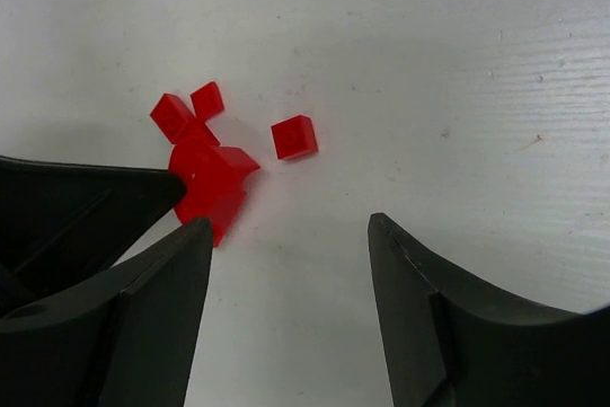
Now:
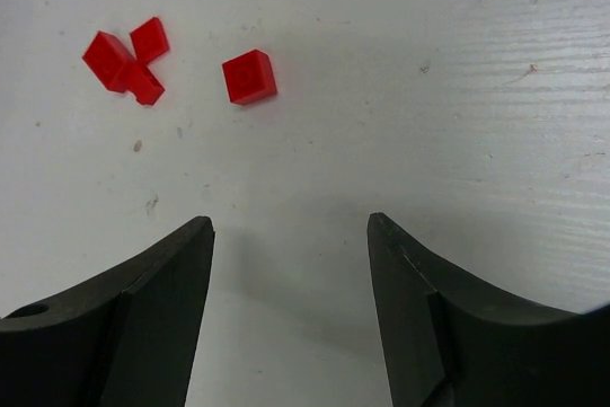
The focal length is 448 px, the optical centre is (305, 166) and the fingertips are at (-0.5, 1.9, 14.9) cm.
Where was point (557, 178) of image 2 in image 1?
[561, 233]
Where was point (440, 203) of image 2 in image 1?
[459, 251]
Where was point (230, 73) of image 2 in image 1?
[278, 134]
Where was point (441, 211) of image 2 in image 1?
[460, 258]
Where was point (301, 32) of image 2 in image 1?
[339, 98]
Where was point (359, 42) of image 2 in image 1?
[388, 109]
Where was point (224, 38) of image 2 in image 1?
[272, 101]
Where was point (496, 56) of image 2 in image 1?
[507, 126]
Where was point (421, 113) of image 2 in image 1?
[442, 172]
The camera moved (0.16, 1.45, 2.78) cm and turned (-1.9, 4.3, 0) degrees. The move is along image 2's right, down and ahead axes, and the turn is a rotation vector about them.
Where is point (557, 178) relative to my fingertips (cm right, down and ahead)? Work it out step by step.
Match in image 1: (561, 233)
Lens distortion: small
Corrected for the turn = (561, 233) rotated by (1.9, -4.3, 0) degrees = (517, 216)
Shift in x = 517 - 557 = -40 px
Pixels from centre = 517 - 305 = 212 px
Depth = (focal length · move right - pixels from centre · move ahead) / shift = (448 · 0.16 - 212 · 2.78) / (-40) = (71.68 - 589.36) / (-40) = -517.68 / (-40) = 12.9 cm
Right of the camera = (x - centre x) · depth / focal length = (557 - 305) · 12.9 / 448 = 7.3 cm
Down from the camera = (y - centre y) · depth / focal length = (178 - 166) · 12.9 / 448 = 0.3 cm
From the fingertips = (right, down, depth) - fingertips = (7.3, 0.3, 12.9) - (-0.5, 1.9, 14.9) = (7.8, -1.6, -2.0) cm
Between the fingers? no
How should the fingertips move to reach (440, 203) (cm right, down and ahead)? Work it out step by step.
Match in image 1: (459, 251)
Lens distortion: small
Corrected for the turn = (459, 251) rotated by (1.9, -4.3, 0) degrees = (422, 234)
Shift in y = 234 - 203 = 31 px
Pixels from centre = 234 - 166 = 68 px
Depth = (focal length · move down - pixels from centre · move ahead) / shift = (448 · 1.45 - 68 · 2.78) / 31 = (649.6 - 189.04) / 31 = 460.56 / 31 = 14.9 cm
Right of the camera = (x - centre x) · depth / focal length = (440 - 305) · 14.9 / 448 = 4.5 cm
Down from the camera = (y - centre y) · depth / focal length = (203 - 166) · 14.9 / 448 = 1.2 cm
From the fingertips = (right, down, depth) - fingertips = (4.5, 1.2, 14.9) - (-0.5, 1.9, 14.9) = (5.0, -0.7, 0.0) cm
Between the fingers? no
